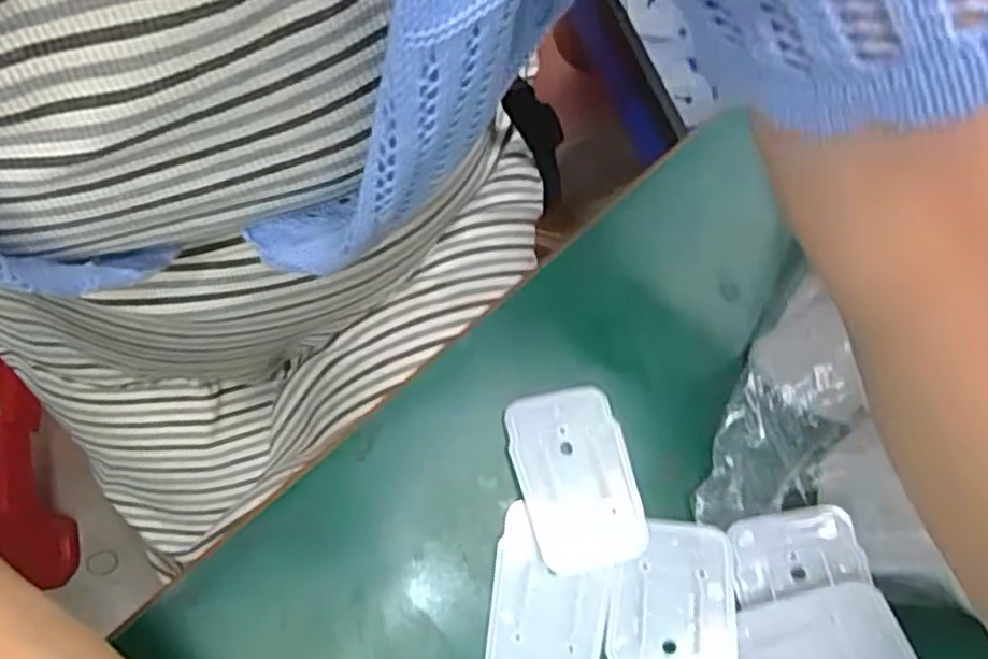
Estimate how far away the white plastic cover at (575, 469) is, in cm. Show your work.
Endpoints: (551, 392), (600, 568)
True span ≈ 7.2 cm
Span in the image = √((600 - 551)² + (568 - 392)²) = 183 px
Focal length ≈ 730 px
Depth = focal length · true span / span in the image = 730 · 7.2 / 183 = 28.7 cm
